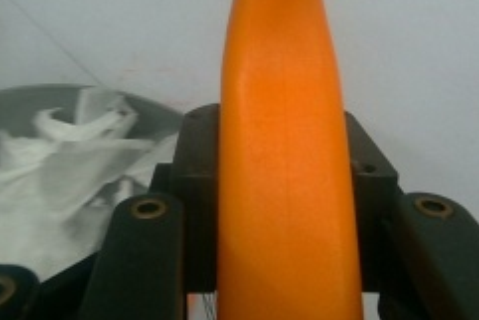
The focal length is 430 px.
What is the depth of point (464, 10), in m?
0.22
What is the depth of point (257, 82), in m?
0.08
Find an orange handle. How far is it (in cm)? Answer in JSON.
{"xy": [289, 279], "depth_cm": 6.7}
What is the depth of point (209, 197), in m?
0.08
